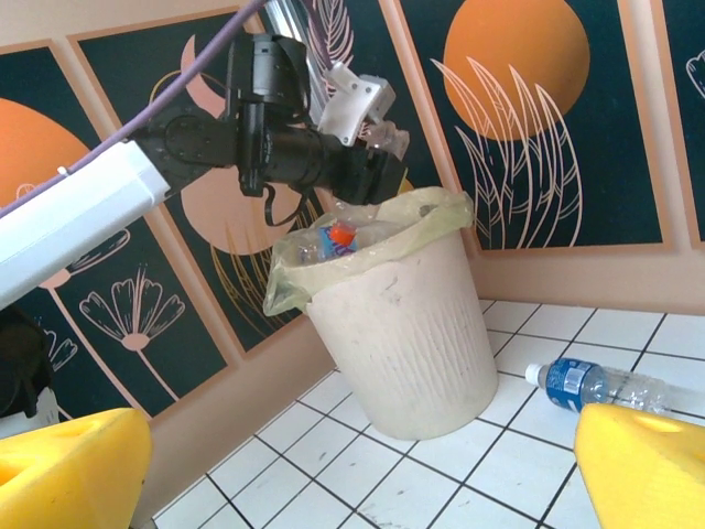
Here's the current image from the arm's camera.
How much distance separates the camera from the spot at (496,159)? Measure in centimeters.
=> 73.9cm
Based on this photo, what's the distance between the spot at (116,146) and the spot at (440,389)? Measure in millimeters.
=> 462mm
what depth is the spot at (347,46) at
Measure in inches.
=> 33.3in
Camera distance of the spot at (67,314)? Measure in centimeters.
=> 68.5cm
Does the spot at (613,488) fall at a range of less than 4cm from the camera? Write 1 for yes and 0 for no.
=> 0
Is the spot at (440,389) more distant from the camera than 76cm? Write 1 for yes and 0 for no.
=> 0
